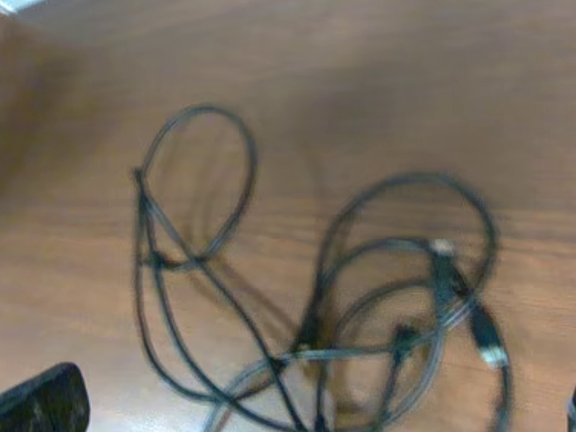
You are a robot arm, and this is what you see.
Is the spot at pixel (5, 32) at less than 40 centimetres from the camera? No.
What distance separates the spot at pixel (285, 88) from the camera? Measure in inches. 18.6
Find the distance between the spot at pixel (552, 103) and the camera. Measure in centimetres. 31.5
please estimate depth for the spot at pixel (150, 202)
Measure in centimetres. 52.6
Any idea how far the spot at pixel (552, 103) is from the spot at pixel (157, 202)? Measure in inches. 14.9
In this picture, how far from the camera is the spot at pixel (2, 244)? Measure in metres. 0.692
